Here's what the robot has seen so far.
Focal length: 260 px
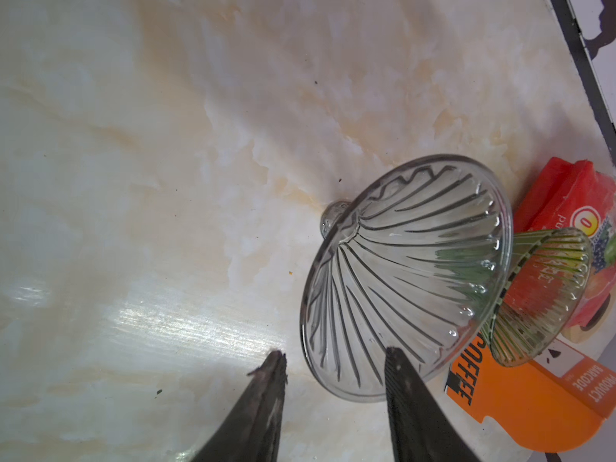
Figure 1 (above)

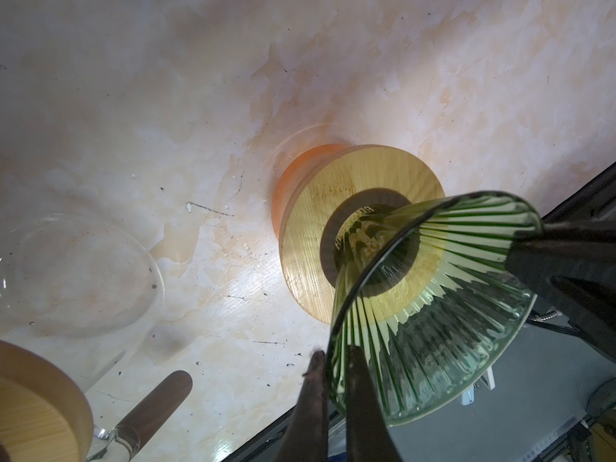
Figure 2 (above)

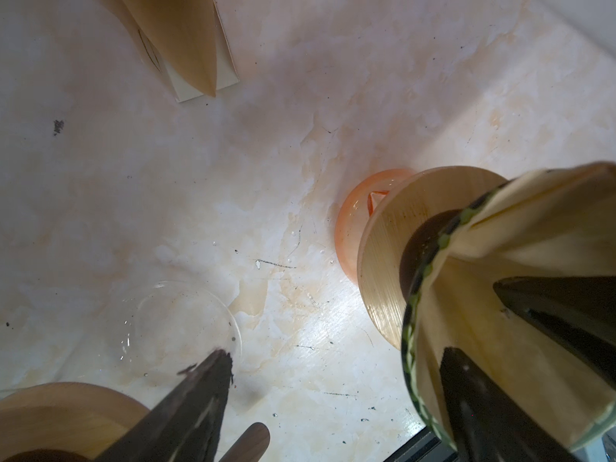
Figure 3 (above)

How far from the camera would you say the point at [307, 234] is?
~228 mm
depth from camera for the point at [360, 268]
~129 mm
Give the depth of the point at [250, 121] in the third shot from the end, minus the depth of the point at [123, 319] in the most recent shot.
-103 mm
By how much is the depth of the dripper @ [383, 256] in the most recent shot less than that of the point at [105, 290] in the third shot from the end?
24 mm
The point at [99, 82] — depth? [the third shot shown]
~208 mm
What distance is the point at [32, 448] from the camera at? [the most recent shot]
~123 mm
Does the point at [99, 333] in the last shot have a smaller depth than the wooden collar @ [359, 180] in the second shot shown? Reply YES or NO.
NO
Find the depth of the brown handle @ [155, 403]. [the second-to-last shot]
~192 mm
